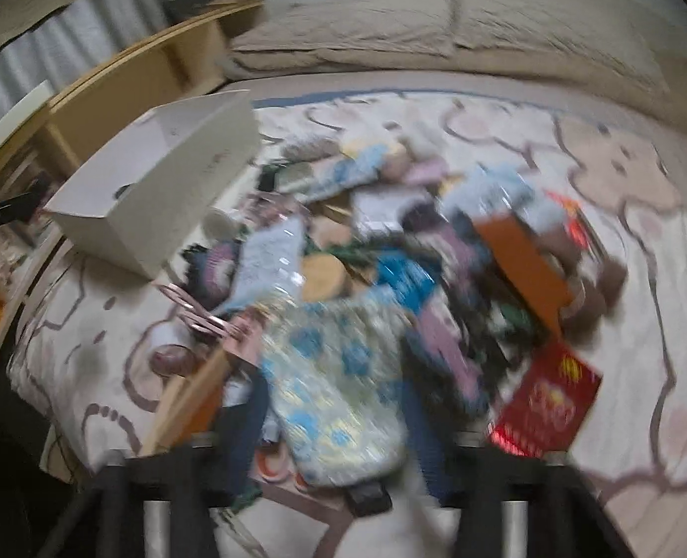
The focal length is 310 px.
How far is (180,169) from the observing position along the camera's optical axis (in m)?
0.330

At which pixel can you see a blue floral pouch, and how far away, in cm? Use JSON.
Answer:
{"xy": [334, 387], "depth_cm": 16.7}

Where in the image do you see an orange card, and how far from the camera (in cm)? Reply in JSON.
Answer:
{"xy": [523, 260], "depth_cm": 19.9}

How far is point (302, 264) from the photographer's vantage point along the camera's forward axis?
24.4 cm

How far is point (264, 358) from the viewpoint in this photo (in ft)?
0.590

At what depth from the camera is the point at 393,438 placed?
148 millimetres

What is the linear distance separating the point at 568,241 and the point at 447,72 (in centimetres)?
68.1

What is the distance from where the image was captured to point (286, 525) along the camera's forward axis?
0.464 feet

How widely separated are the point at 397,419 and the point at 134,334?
0.947 ft

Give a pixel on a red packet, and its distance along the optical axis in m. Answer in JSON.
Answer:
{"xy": [549, 399], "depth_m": 0.149}

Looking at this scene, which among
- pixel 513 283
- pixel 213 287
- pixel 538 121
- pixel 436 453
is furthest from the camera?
pixel 538 121

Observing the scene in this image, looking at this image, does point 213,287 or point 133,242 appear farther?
point 133,242

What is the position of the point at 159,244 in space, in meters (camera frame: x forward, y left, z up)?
(0.333, 0.229, 0.047)

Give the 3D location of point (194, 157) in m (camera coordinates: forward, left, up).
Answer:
(0.346, 0.194, 0.163)

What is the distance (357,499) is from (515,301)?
16.2 cm

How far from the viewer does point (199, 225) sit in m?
0.385

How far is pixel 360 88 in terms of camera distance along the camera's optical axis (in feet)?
2.027

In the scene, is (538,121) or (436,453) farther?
(538,121)

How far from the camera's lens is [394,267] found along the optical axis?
0.751 feet

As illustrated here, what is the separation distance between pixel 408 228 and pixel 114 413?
1.045 ft
